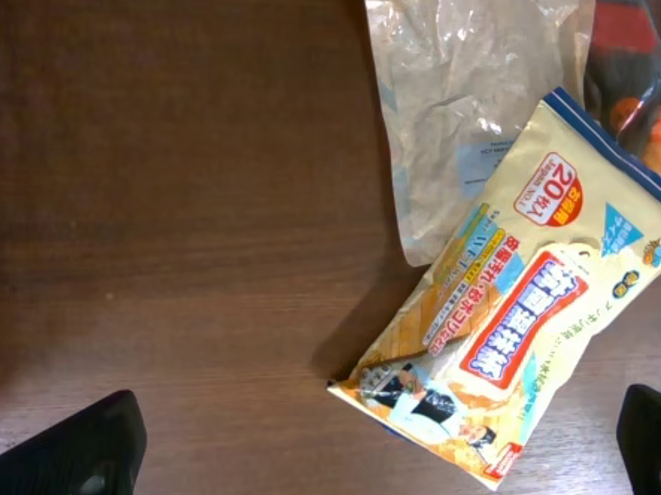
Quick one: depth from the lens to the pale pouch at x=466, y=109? 284 mm.
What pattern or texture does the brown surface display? The brown surface displays a streaked wood-grain pattern.
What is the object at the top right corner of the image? It is a partly visible dark package with red and orange areas.
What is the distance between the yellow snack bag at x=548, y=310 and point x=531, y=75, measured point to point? 142 mm.
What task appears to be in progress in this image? Handling packages on a table
